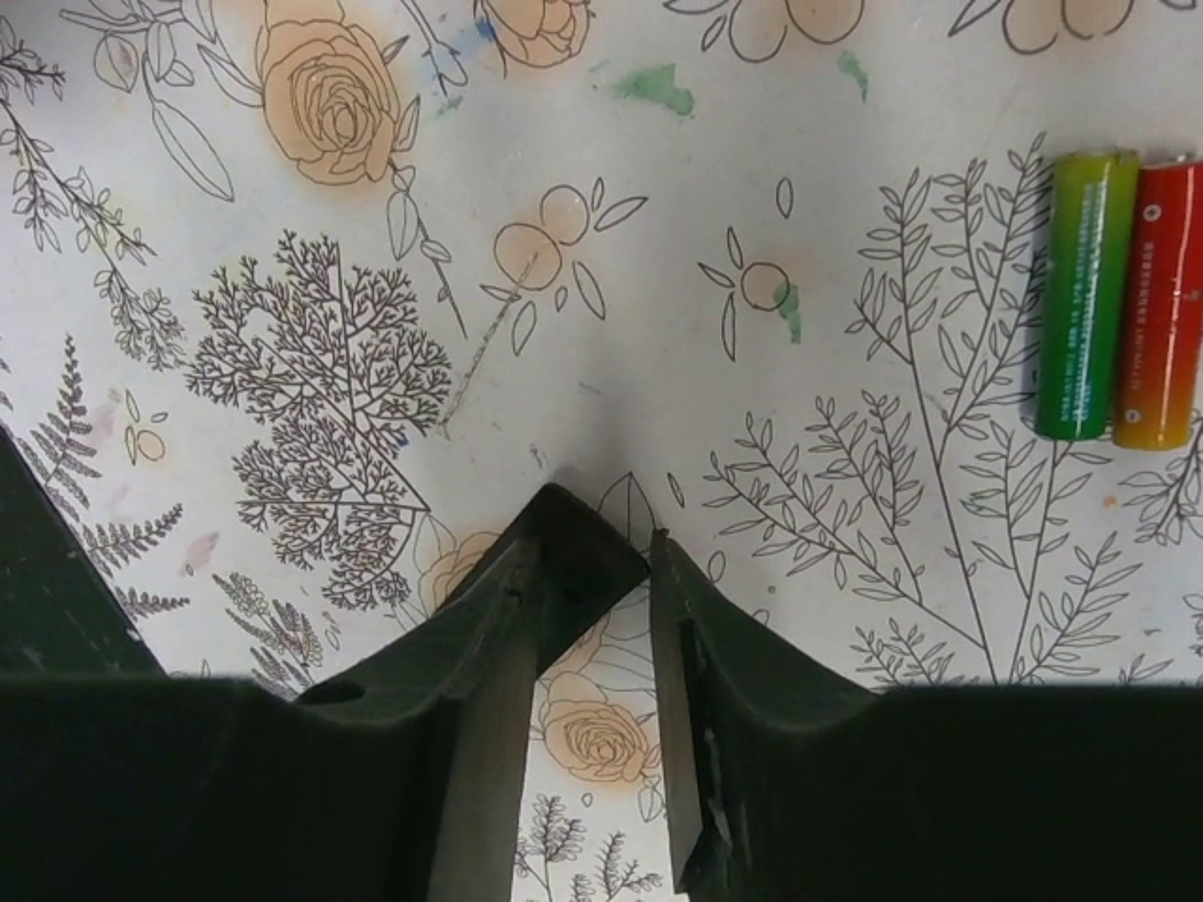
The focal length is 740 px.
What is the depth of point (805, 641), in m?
0.153
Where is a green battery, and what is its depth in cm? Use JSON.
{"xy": [1089, 299], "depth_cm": 10.7}
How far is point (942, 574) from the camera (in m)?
0.141
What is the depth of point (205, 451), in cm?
16.4
